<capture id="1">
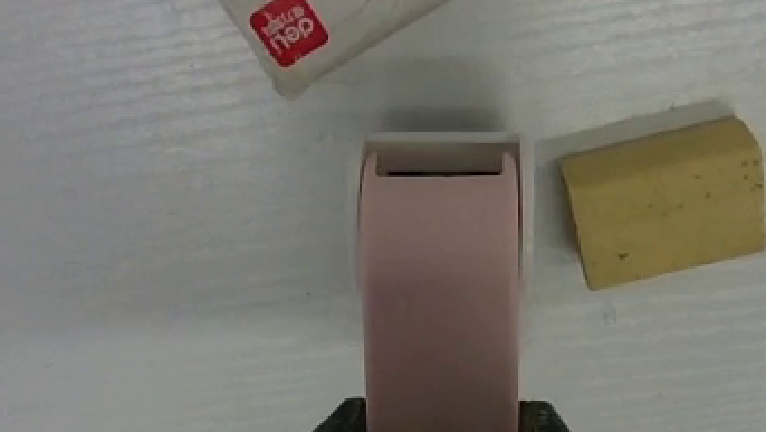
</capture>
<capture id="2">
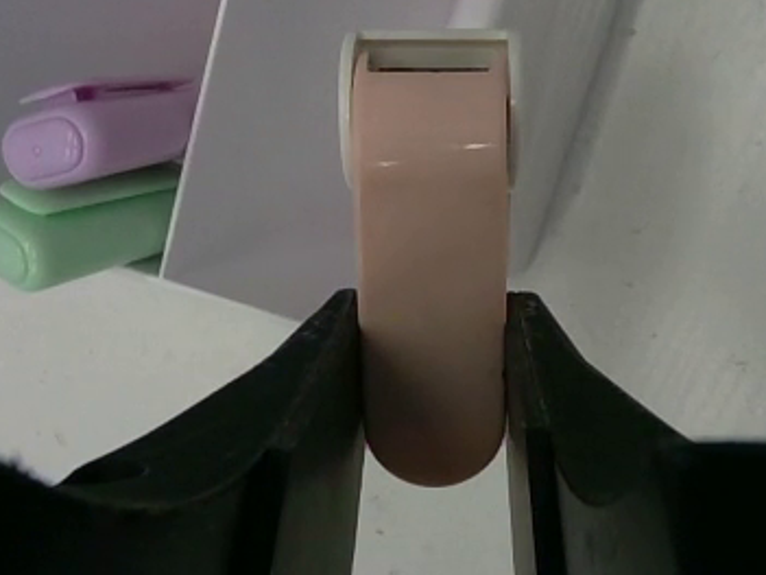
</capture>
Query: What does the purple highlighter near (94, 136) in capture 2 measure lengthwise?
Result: Somewhere around 4 cm.
